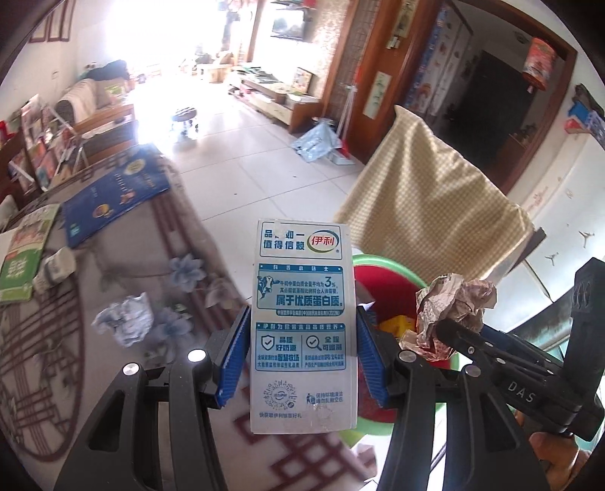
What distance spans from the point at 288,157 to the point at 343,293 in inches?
80.93

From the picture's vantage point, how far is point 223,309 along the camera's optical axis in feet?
0.96

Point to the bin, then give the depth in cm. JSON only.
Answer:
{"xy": [382, 264], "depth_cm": 33.5}

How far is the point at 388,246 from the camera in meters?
0.57

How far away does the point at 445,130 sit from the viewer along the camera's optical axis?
2.60m

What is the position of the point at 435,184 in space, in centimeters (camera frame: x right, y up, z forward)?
(28.6, 15.3, 42.9)

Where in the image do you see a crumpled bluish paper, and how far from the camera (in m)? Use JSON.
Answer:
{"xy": [125, 317], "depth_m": 0.200}

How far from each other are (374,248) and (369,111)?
1.83 m

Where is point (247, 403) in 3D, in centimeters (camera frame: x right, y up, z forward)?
(-6.5, -17.5, 22.7)

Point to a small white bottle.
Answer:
[54,270]

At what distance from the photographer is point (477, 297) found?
0.15 metres

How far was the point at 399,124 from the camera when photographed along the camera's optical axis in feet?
1.40

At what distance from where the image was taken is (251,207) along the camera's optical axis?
57.84 inches

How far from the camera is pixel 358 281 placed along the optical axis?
347 millimetres

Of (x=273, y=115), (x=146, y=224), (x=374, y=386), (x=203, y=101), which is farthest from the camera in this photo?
(x=203, y=101)

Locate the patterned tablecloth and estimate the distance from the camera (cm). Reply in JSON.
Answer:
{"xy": [159, 241], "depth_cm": 33.3}

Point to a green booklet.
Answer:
[22, 260]

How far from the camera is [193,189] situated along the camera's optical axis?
1.48 meters

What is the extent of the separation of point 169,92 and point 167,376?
4.56 meters

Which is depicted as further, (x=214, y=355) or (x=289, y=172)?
(x=289, y=172)

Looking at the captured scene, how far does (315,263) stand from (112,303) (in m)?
0.33

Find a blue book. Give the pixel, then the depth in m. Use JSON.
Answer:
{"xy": [113, 192], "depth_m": 0.361}
